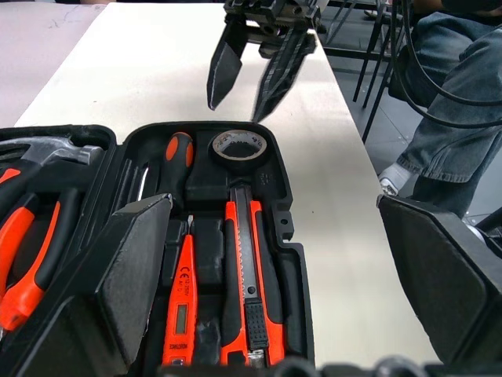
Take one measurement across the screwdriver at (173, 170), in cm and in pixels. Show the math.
Actual span: about 2.3 cm
Edges: (161, 168), (187, 174)
Apparent span = sqrt((187 - 161)^2 + (174 - 168)^2) = 27 px
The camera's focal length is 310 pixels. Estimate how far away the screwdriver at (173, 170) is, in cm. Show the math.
Distance = focal length * actual span / apparent span = 310 * 2.3 / 27 = 26.4 cm
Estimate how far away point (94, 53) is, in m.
0.43
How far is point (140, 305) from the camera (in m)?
0.07
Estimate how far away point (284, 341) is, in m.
0.18
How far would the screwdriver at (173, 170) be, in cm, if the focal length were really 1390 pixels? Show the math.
Distance = focal length * actual span / apparent span = 1390 * 2.3 / 27 = 118.4 cm
